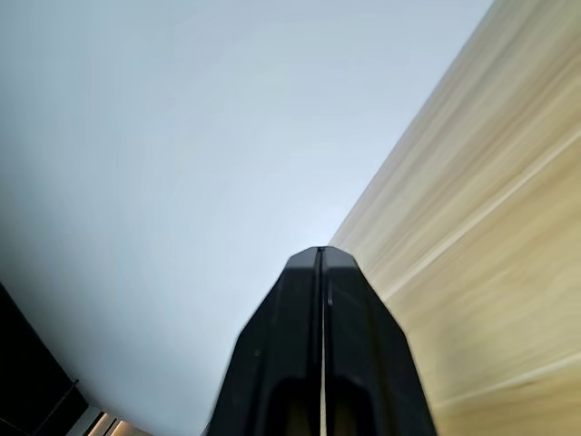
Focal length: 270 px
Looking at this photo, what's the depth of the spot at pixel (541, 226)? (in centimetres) 16.1 centimetres.
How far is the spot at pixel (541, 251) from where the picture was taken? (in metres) 0.156 metres.
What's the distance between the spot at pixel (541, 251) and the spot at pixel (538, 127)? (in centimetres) 8.6 centimetres.
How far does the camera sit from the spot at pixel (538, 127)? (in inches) 7.1 inches.
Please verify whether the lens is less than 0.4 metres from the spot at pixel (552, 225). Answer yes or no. Yes.
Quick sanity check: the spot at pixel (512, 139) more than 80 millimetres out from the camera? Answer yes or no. Yes.
